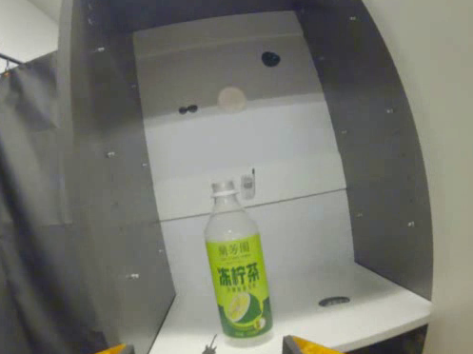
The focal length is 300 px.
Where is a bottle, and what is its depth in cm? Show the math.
Position in the image: (233, 237)
Endpoints: (210, 266), (263, 257)
Span in the image = sqrt((263 - 210)^2 + (266 - 257)^2) = 54 px
Physical span ≈ 6.0 cm
Distance = focal length * physical span / span in the image = 300 * 6.0 / 54 = 33.3 cm
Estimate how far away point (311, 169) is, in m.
0.565
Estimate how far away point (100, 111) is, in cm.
36.1
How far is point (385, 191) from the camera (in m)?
0.403
